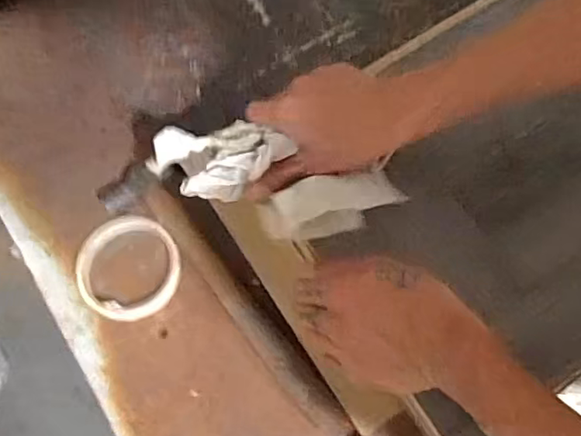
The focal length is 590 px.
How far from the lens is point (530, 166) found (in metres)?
0.469

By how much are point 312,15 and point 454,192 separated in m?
0.261

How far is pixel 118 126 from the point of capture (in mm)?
579

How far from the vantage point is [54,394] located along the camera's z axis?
1.264 metres

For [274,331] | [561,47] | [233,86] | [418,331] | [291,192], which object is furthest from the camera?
[233,86]

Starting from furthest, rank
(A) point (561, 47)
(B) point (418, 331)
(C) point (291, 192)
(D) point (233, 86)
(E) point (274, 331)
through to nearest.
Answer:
(D) point (233, 86)
(E) point (274, 331)
(C) point (291, 192)
(B) point (418, 331)
(A) point (561, 47)

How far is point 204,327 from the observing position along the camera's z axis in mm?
527

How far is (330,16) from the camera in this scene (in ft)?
2.001

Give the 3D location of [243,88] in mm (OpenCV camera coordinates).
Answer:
(-47, -130, 588)

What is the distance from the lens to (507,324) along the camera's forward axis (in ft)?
1.445

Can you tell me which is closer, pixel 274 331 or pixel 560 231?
pixel 560 231

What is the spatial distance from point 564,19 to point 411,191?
177 mm

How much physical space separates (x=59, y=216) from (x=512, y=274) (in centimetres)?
39.6

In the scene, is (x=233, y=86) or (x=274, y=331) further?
(x=233, y=86)

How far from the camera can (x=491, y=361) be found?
1.228 ft

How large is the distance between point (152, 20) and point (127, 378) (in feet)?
1.156

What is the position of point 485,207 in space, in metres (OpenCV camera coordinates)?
(0.154, -0.009, 0.467)

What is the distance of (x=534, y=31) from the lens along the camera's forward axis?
343 mm

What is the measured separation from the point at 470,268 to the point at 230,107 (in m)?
0.280

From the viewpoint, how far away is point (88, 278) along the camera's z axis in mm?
534

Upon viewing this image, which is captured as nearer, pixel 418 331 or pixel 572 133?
pixel 418 331

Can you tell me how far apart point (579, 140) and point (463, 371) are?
0.728 feet

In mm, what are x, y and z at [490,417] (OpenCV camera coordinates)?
(119, 118, 356)
